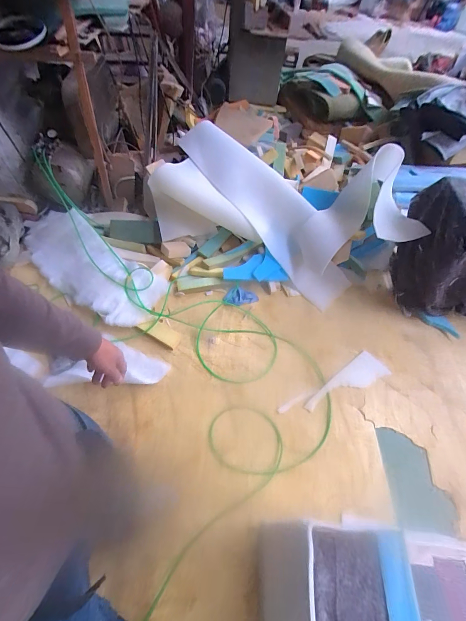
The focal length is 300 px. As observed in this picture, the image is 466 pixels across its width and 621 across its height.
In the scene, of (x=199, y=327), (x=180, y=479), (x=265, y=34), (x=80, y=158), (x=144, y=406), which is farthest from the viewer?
(x=265, y=34)

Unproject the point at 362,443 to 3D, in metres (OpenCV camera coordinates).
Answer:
(0.587, 0.606, 1.375)

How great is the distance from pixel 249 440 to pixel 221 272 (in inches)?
38.28

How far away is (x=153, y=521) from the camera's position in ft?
3.772

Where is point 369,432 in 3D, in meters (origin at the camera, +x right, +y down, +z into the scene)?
(0.623, 0.558, 1.383)

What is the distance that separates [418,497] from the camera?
124.8cm

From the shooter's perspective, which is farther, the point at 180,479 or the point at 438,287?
the point at 438,287

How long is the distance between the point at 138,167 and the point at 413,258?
6.095ft

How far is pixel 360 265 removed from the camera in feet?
6.198

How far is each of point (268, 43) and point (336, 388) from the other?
7.931 ft

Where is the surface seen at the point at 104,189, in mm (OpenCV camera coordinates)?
(-893, -841, 2104)

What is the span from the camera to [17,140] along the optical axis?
1698 millimetres

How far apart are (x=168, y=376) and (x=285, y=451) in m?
0.647

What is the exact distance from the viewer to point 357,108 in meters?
2.362

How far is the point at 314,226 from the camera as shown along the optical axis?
181.4cm

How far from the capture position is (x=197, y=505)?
1194 millimetres

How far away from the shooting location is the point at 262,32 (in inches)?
82.53

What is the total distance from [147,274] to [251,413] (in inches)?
37.18

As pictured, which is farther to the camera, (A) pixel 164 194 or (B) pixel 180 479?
(A) pixel 164 194

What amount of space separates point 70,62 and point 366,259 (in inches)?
77.13

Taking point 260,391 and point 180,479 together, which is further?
point 260,391

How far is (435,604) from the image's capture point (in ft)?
2.872

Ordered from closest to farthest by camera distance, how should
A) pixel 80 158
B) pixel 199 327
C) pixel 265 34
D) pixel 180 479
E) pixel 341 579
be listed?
pixel 341 579
pixel 180 479
pixel 199 327
pixel 80 158
pixel 265 34
